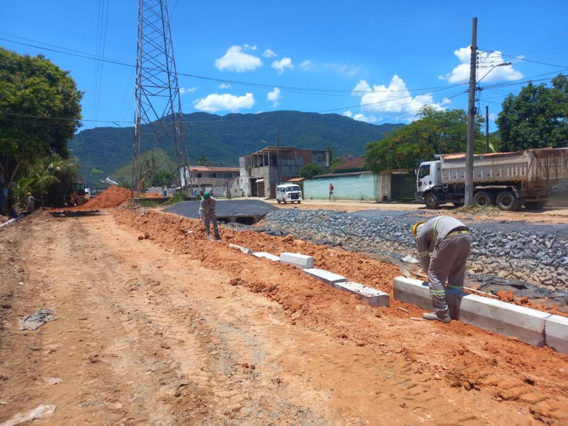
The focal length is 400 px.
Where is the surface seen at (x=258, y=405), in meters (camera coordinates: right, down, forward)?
(-0.21, 1.57, 3.26)

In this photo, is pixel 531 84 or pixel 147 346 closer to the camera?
pixel 147 346

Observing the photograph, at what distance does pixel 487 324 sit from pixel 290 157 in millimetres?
51944

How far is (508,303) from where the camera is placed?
480 centimetres

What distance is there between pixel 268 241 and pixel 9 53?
19.4 m

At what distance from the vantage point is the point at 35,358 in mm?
4098

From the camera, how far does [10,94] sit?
19.5 meters

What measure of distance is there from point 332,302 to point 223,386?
2.36 m

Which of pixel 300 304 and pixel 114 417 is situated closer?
pixel 114 417

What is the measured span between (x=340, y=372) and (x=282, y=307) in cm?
205

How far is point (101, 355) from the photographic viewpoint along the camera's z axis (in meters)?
4.17

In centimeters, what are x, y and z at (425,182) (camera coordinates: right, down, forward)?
(764, -166, 2148)

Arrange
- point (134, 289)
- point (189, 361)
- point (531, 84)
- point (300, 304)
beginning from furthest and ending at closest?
point (531, 84)
point (134, 289)
point (300, 304)
point (189, 361)

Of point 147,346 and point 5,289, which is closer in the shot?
point 147,346

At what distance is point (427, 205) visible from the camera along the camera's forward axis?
21391 millimetres

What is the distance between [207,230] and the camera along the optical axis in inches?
501

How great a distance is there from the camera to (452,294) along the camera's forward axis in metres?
5.34

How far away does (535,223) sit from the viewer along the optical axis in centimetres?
1154

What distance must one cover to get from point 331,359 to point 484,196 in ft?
55.2

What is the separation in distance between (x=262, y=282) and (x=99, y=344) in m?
2.90

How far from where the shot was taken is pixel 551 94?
22.8 m

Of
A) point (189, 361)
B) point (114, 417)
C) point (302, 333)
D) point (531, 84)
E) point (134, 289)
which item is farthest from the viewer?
point (531, 84)

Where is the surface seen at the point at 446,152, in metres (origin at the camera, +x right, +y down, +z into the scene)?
(11.63, -4.33, 28.52)
